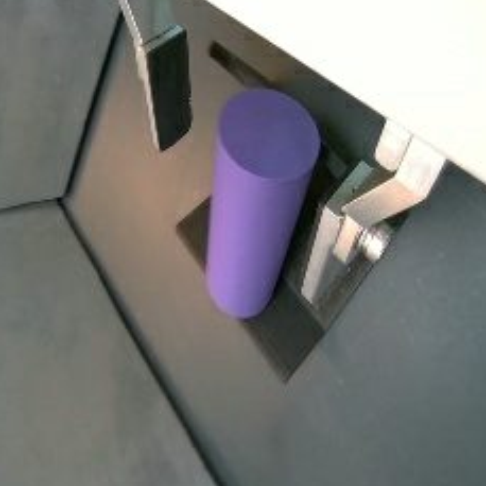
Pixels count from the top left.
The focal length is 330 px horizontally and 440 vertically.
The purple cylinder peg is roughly 4 centimetres across.
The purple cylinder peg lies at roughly 15 centimetres from the camera.
